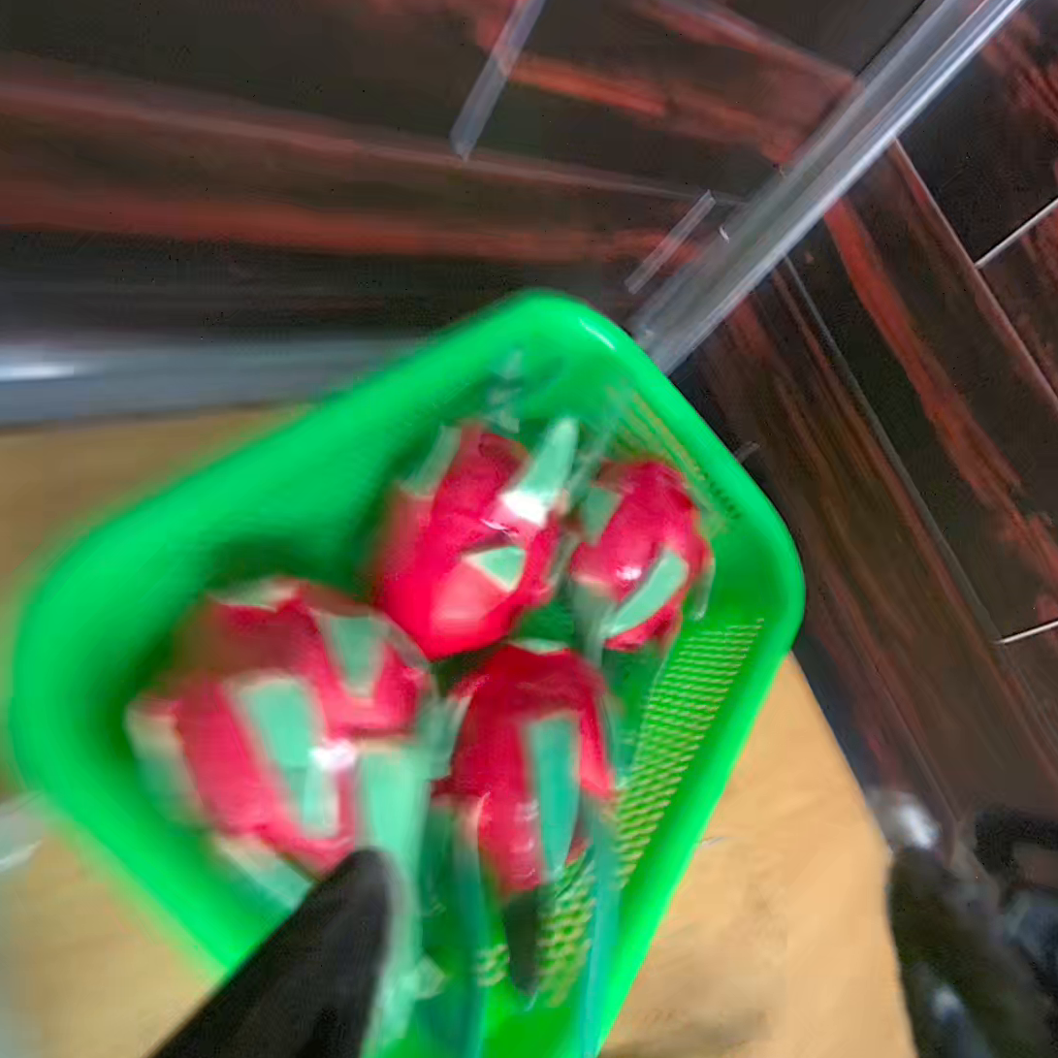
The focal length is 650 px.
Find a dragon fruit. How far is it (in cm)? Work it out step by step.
Location: (643, 554)
Edges: (640, 460), (640, 647)
Apparent span = 647 - 460 = 187 px
Real span ≈ 10.6 cm
Distance = focal length * real span / apparent span = 650 * 10.6 / 187 = 36.8 cm
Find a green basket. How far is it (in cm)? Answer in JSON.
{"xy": [281, 509], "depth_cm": 27.6}
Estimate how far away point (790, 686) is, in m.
0.55
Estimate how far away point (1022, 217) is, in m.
0.43
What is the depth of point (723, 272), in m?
0.56
